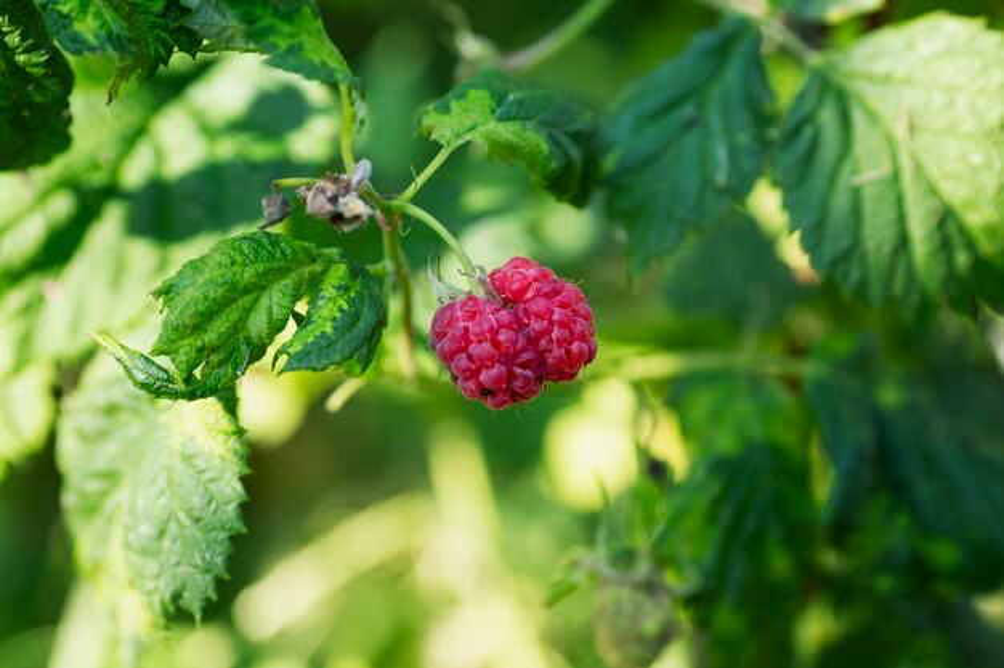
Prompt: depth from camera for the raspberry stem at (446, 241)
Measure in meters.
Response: 0.20 m

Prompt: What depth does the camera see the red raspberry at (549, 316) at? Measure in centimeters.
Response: 21 cm

